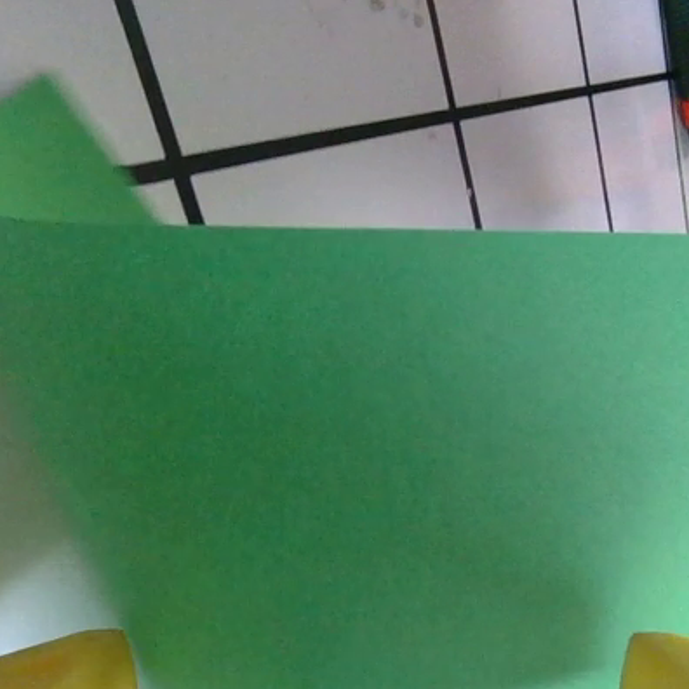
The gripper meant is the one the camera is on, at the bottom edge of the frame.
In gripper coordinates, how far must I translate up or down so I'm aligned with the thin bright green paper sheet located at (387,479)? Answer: It's 1.0 in up.
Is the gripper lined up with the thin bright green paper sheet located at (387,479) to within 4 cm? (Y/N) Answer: Y
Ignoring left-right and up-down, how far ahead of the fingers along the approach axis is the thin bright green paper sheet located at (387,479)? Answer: 0.3 in from the fingertips.
